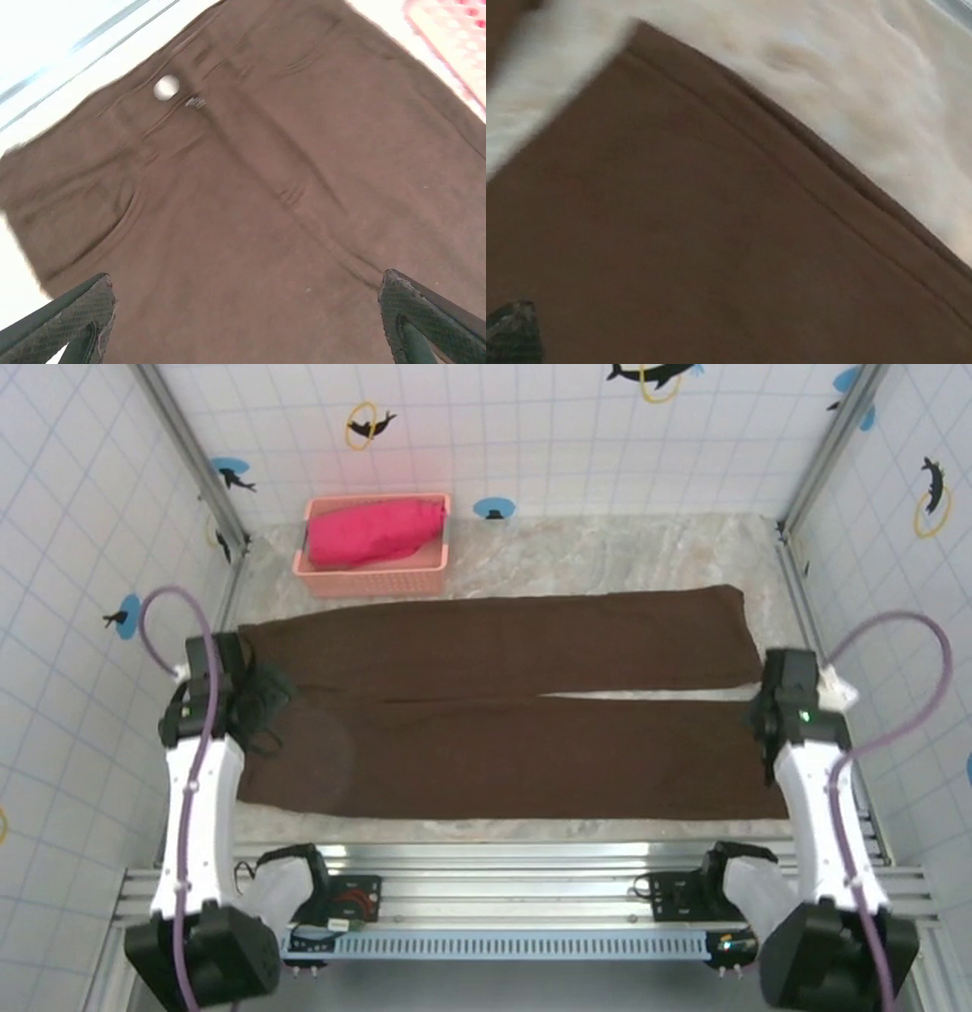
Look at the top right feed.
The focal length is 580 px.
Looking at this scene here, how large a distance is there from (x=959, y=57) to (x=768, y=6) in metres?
0.085

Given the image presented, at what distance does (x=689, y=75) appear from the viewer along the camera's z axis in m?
0.239

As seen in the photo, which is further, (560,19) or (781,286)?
(560,19)

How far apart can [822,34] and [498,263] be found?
15.6 centimetres

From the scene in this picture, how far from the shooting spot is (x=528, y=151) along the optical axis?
0.785ft

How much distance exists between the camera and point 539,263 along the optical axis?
0.765 feet

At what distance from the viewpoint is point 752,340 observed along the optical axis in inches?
8.78

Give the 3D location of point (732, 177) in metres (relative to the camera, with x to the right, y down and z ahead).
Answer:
(0.002, -0.002, 0.232)

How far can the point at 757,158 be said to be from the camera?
9.14 inches

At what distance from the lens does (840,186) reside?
22.8 centimetres

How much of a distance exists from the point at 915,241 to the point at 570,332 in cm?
13.4

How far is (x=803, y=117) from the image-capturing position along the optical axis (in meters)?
0.233

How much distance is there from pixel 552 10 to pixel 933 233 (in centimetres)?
18.1

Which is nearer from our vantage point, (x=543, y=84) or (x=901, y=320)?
(x=901, y=320)

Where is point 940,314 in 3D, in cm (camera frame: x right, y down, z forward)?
(8.1, 5.1, 21.8)

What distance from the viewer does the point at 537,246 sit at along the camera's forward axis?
0.234 metres

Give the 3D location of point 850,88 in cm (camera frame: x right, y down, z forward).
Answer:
(5.1, -3.9, 23.4)

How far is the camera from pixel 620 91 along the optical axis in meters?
0.240

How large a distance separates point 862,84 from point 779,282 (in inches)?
3.42

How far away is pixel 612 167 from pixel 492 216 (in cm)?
4.8

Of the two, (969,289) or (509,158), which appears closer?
(969,289)
